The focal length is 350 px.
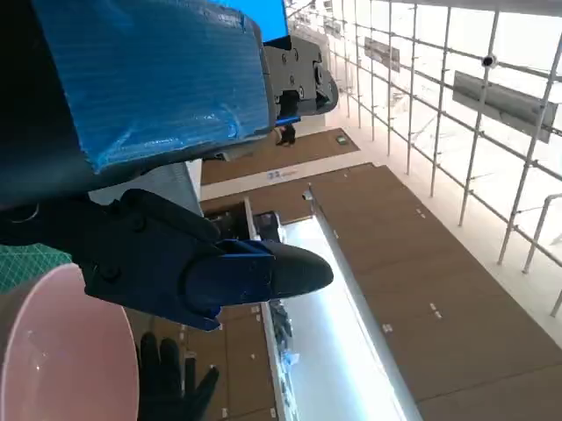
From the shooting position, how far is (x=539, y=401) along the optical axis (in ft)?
5.478

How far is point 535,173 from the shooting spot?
2462mm

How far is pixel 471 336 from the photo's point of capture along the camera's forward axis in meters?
2.000

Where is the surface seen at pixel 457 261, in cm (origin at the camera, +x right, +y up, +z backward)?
(128.4, -35.5, -246.9)

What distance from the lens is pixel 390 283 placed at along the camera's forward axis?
2411mm

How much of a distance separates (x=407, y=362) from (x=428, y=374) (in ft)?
0.397

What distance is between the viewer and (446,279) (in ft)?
7.754

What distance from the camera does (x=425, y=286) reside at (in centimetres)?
234.4

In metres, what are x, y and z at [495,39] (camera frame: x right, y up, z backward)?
(1.617, 1.297, -2.554)

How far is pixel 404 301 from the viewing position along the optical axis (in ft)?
7.470

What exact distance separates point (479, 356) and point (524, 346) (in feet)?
0.862

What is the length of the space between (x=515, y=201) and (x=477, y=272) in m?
0.713

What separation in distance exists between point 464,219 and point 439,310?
123.6 cm

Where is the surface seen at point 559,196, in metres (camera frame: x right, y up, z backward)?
(1.940, 0.110, -2.362)

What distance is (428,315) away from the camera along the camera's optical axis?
2.159 metres

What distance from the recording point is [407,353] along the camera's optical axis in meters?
1.989
